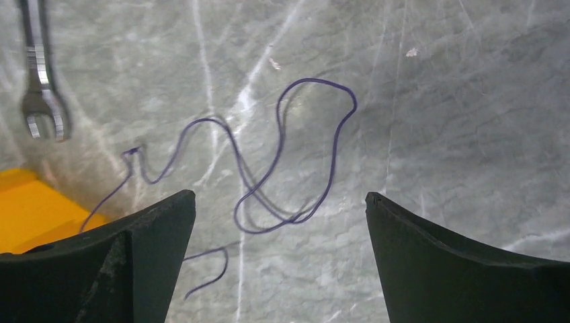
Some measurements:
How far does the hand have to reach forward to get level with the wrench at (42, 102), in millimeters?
Close to 112 millimeters.
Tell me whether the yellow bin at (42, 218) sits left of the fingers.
yes
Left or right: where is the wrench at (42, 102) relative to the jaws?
Left, judging by the image.
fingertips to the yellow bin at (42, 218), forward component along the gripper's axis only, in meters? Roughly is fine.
0.04 meters forward.
